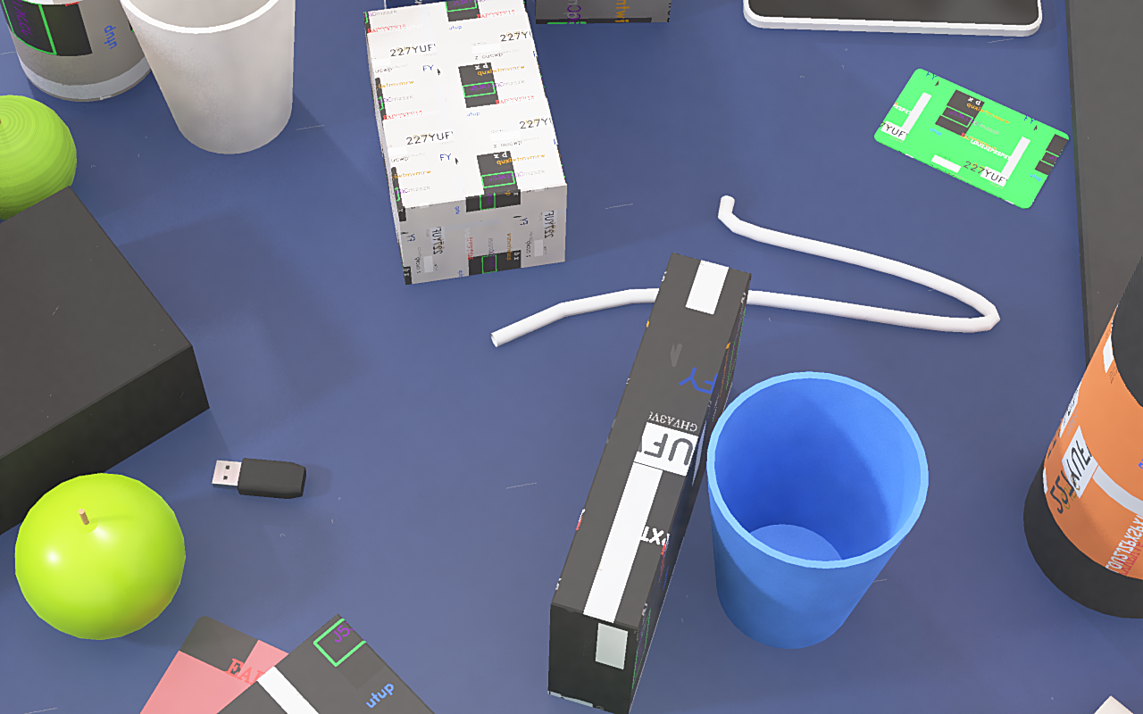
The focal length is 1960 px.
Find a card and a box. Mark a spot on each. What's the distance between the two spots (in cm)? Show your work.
Card: at (971, 138), depth ≈ 99.9 cm
Box: at (466, 138), depth ≈ 91.2 cm
Offset across the image ≈ 25.3 cm
Depth offset = 99.9 - 91.2 = 8.7 cm
Distance = sqrt(offset across the image^2 + depth offset^2) = sqrt(25.3^2 + 8.7^2) = 26.8 cm
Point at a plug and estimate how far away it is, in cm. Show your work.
Pixel: (261, 477)
Edge pixels: (213, 473), (305, 482)
Size in pixels = sqrt((305 - 213)^2 + (482 - 473)^2) = 92 px
Real size ≈ 4.2 cm
Distance = focal length * real size / size in pixels = 1960 * 4.2 / 92 = 89.5 cm
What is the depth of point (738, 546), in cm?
77.1
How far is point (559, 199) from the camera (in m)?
0.909
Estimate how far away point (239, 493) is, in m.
0.884
